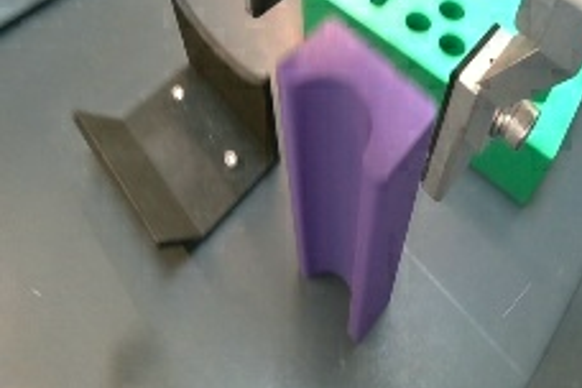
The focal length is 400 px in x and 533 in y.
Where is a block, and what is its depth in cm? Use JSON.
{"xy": [358, 134], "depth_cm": 17.4}
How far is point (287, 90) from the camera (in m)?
0.17
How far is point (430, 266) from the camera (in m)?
0.29
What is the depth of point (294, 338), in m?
0.27
